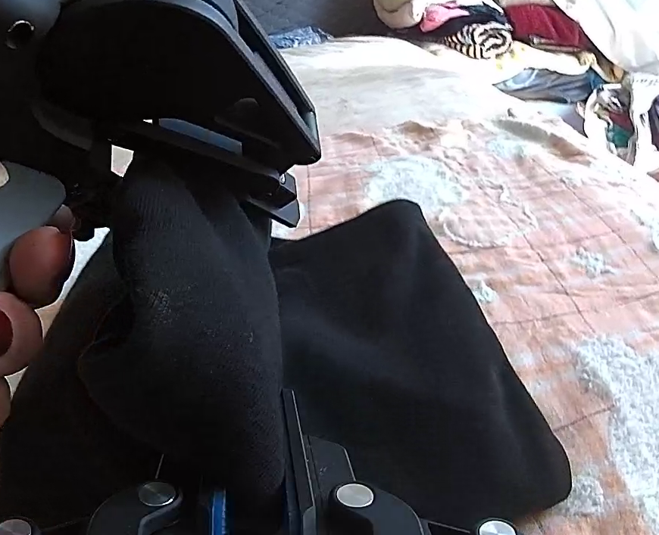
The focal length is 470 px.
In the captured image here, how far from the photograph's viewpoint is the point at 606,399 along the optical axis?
0.651 ft

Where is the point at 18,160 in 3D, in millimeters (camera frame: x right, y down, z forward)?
(-65, -24, 82)

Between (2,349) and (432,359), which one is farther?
(432,359)

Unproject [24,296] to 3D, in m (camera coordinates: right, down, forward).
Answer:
(-0.062, 0.005, 0.080)

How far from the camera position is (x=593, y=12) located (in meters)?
1.253

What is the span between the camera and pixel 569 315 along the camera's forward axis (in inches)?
10.27

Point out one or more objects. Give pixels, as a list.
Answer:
- black sock (198, 337)

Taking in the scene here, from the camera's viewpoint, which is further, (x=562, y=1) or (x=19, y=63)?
(x=562, y=1)

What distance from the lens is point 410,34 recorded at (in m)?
1.527

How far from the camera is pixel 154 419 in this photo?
0.081m

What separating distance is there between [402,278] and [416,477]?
0.127 metres

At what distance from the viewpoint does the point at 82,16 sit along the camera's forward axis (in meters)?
0.066

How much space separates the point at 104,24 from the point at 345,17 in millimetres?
1977

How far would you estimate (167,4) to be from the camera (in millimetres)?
72

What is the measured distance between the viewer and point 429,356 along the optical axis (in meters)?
0.200

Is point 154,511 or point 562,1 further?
point 562,1

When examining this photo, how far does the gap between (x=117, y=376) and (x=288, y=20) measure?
6.465 feet

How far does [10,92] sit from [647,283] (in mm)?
358
